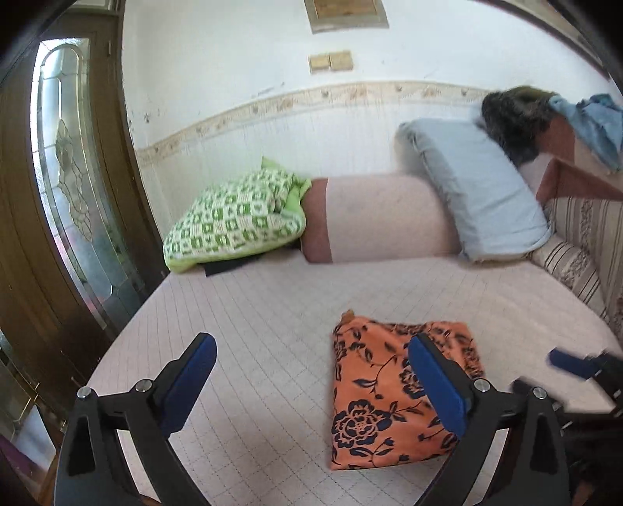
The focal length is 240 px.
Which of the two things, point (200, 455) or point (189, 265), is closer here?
point (200, 455)

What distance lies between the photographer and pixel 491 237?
0.496 m

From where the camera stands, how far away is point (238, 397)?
1.173 feet

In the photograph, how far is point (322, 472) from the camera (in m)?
0.233

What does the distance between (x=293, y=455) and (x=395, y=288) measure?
440 millimetres

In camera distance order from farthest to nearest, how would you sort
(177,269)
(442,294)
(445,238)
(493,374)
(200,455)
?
(177,269)
(445,238)
(442,294)
(493,374)
(200,455)

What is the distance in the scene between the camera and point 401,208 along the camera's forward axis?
67.4 centimetres

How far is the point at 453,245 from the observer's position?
658 mm

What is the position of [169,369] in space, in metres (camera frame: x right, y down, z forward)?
(-0.055, 0.039, 0.075)

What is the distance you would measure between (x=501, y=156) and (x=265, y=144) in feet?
3.033

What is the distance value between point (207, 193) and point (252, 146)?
1.058 feet

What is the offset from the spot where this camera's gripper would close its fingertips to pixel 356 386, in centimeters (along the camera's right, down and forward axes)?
(6.6, 13.3, 17.6)

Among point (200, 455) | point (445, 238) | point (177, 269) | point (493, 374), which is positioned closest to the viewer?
point (200, 455)

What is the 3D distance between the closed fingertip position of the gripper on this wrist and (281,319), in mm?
414

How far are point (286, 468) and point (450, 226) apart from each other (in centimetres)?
73.2

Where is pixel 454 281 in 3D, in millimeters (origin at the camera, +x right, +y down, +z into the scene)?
(373, 36, 538)

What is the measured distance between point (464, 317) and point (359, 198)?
0.463 m

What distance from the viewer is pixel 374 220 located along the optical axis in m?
0.689

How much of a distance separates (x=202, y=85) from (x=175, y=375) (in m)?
1.184

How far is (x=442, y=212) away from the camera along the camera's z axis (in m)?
0.643

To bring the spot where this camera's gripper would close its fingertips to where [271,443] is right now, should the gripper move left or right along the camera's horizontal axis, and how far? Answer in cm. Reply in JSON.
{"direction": "left", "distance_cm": 5.7}

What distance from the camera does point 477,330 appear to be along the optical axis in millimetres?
392

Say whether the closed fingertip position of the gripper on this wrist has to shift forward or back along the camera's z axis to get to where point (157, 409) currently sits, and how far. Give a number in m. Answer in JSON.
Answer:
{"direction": "back", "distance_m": 0.073}

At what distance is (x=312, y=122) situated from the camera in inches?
32.42

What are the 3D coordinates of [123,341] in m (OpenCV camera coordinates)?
(-0.536, 0.210, 0.510)

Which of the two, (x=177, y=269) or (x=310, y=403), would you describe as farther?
(x=177, y=269)

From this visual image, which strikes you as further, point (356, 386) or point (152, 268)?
point (152, 268)
